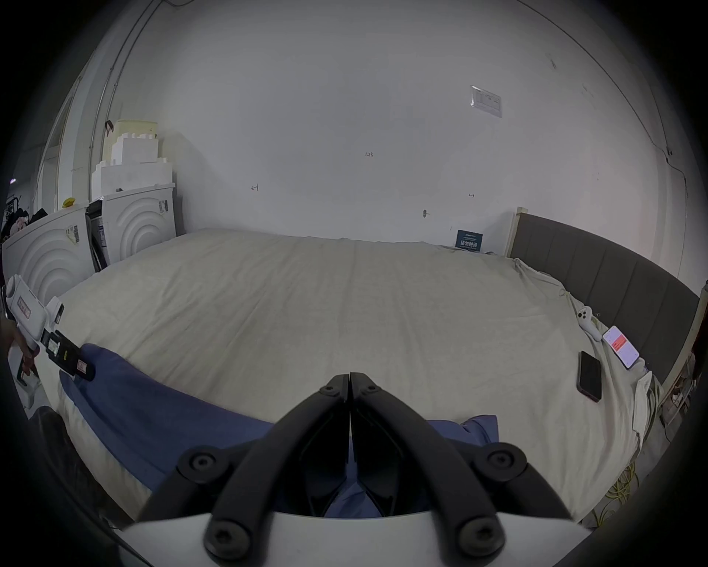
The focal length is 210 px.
Of the point at 476,179 and the point at 468,275, the one farther from the camera is the point at 476,179.
Of the point at 243,392 and the point at 527,194, the one farther from the camera is the point at 527,194.
The range from the camera to the point at 472,131 is 851 millimetres.
From where the picture was taken, the point at 471,166 is about 942 millimetres away.
The camera is separated from the point at 355,203 by 1071 millimetres.
The actual distance between the point at 527,194 and the point at 243,392 is close to 1620 millimetres.
